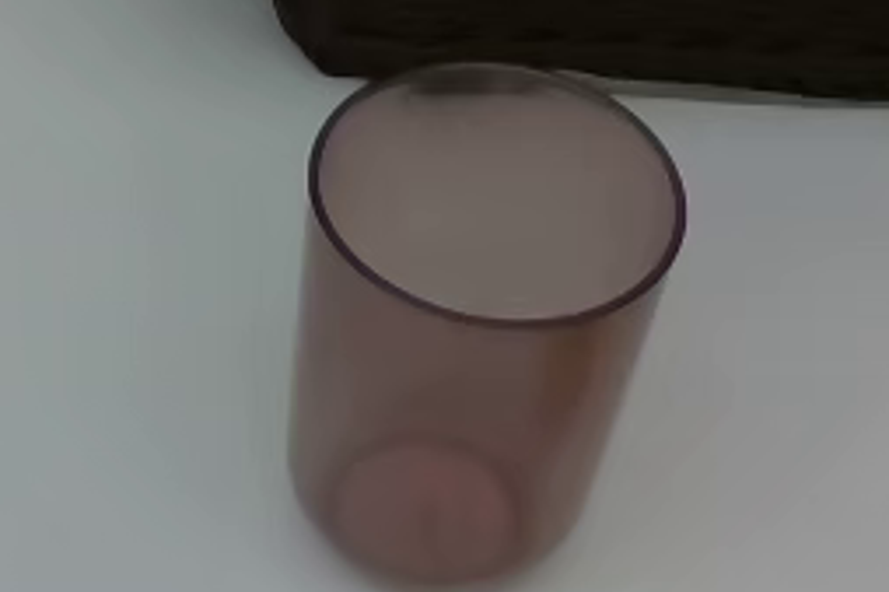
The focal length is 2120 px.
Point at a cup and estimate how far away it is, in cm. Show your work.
Pixel: (491, 208)
Endpoints: (469, 586), (505, 69)
Span in the image = √((505 − 469)² + (586 − 69)²) = 518 px
Real span ≈ 10.7 cm
Distance = focal length × real span / span in the image = 2120 × 10.7 / 518 = 43.8 cm
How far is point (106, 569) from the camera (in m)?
0.460
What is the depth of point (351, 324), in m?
0.398
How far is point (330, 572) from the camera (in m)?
0.462
